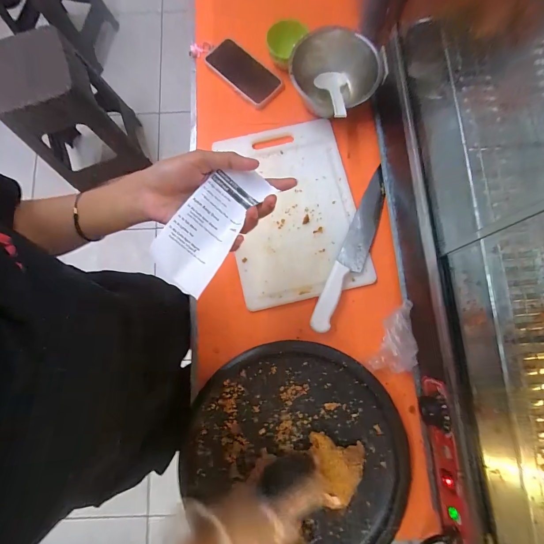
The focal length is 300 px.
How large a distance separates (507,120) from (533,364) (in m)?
0.380

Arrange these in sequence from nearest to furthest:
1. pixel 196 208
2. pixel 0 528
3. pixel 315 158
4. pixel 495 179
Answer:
pixel 196 208
pixel 0 528
pixel 495 179
pixel 315 158

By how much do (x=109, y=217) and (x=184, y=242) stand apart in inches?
3.62

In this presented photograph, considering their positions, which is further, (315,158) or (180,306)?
(315,158)

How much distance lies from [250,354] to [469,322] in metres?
0.337

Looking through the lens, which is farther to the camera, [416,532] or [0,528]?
[416,532]

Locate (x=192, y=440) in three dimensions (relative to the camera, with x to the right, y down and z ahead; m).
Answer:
(-0.124, 0.262, 0.463)

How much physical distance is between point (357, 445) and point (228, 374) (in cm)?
23.0

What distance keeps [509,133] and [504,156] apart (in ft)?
0.250

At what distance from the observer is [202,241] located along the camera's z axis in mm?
313

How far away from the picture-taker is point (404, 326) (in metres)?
0.500

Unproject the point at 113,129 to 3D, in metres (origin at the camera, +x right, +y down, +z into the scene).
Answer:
(-0.588, -0.531, 1.110)

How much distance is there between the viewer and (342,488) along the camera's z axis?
43.1 centimetres

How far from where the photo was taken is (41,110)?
3.184ft

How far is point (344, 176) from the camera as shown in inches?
23.53

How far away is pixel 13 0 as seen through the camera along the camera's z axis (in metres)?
1.267

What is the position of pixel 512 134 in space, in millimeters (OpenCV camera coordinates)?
(389, -222, 483)

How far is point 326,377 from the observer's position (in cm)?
48.8

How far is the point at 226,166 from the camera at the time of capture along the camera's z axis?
301 mm

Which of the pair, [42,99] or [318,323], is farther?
[42,99]

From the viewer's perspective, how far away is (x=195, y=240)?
0.312 meters

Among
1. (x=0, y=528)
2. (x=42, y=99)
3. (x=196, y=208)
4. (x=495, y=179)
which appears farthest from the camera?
(x=42, y=99)

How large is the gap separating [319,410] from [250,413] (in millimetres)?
110
